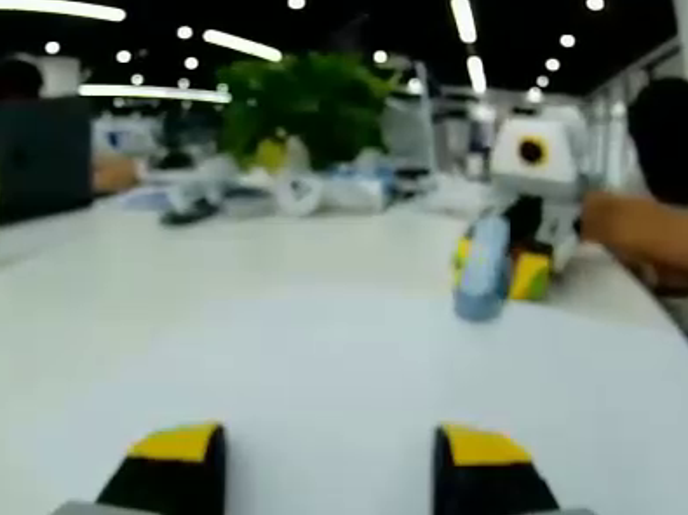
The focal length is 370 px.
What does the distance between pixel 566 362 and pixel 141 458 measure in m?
0.193

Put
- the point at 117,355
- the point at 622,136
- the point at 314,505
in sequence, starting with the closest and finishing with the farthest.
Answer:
the point at 314,505 → the point at 117,355 → the point at 622,136

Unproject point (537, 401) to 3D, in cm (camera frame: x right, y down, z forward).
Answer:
(8.5, 6.3, 13.9)

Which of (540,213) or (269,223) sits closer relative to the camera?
(540,213)

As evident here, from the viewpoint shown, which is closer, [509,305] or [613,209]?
[509,305]

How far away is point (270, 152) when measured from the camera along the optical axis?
578 mm

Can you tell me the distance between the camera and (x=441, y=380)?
6.28 inches

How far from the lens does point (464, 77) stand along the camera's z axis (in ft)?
16.783

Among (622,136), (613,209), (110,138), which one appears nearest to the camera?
(613,209)

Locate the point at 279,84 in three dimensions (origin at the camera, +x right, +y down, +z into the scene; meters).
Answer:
(-0.096, -0.259, 0.507)

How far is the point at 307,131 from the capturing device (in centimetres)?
52.6

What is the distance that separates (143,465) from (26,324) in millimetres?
194

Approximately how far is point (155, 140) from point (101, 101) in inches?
50.06

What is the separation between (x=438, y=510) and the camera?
8.2 centimetres

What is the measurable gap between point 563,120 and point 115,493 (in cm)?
35.5

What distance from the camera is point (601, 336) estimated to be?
0.188m

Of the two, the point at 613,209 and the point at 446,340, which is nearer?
the point at 446,340

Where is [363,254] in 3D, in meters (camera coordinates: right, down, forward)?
(0.018, -0.002, 0.350)

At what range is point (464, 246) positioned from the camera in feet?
0.864

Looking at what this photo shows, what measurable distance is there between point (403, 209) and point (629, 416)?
505mm

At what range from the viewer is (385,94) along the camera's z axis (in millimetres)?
593

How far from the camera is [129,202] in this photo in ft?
2.045

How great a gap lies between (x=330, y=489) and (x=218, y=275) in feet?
0.707
